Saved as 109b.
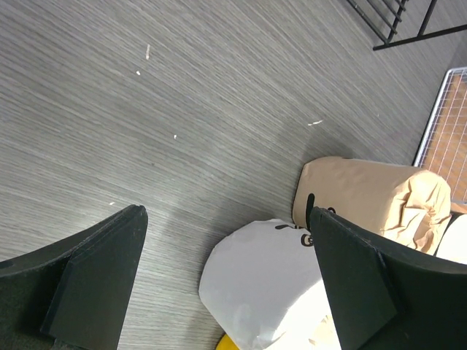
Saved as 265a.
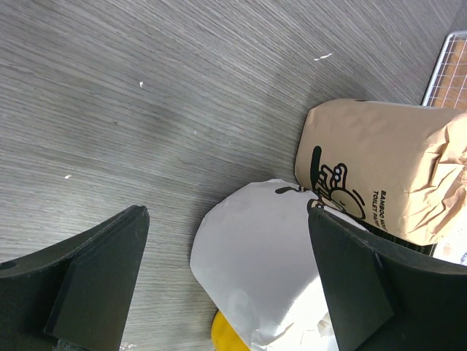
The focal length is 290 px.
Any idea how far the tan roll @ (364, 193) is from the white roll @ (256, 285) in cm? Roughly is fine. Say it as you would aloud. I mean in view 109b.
twelve centimetres
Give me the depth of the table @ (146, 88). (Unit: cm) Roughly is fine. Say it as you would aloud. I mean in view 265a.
eighteen centimetres
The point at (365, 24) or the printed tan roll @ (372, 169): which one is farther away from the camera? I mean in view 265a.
the point at (365, 24)
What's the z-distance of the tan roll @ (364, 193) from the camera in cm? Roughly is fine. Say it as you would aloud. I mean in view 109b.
twenty-five centimetres
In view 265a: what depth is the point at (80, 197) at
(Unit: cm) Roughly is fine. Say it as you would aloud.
eighteen centimetres
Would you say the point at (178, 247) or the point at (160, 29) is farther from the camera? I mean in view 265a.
the point at (178, 247)
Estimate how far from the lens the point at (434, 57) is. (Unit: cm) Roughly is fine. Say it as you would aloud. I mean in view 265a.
thirty-four centimetres
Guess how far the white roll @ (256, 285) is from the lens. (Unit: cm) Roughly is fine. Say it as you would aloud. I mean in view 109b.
twenty-one centimetres
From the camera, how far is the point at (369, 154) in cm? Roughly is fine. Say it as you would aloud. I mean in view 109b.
thirty-seven centimetres
